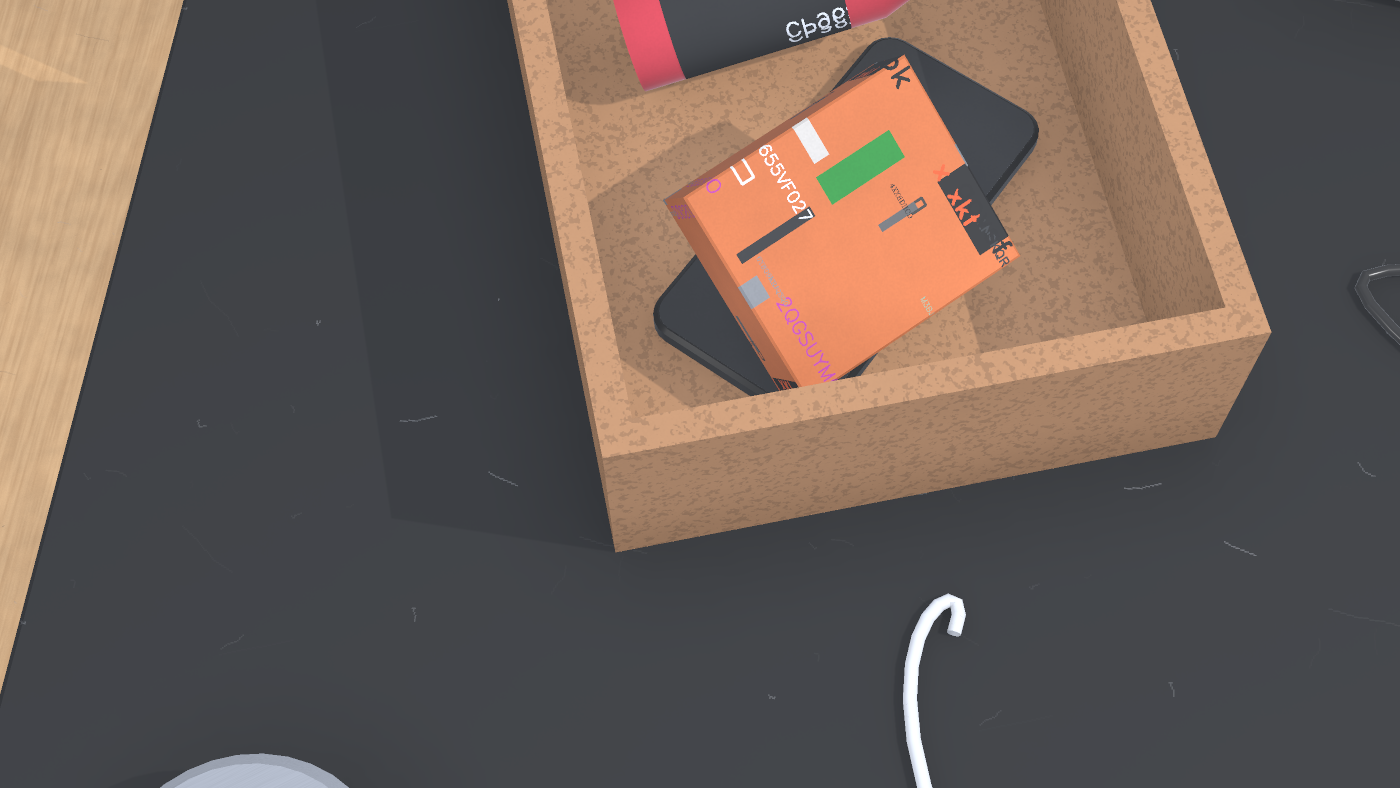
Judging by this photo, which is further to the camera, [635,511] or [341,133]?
[341,133]

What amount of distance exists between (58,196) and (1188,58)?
1.189m

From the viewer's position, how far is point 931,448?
62.3 cm

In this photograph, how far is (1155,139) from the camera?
0.634 m

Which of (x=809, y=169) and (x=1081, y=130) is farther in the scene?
(x=1081, y=130)

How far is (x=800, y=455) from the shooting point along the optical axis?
0.607 metres

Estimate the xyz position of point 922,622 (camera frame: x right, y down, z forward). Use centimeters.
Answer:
(6.9, 7.1, 63.2)

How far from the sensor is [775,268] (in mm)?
626

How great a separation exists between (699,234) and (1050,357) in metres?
0.116

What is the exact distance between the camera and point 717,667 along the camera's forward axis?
2.070 ft

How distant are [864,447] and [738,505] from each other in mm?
47

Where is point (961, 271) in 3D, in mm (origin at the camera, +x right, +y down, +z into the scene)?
(83, -39, 641)

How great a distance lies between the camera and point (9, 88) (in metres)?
1.727

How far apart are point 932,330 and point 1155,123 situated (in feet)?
0.332

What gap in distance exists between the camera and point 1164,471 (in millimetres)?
658

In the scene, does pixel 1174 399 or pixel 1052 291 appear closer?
pixel 1174 399

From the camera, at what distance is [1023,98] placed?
71.7 cm

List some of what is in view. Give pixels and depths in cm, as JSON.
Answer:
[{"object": "box", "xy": [843, 227], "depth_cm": 63.1}]
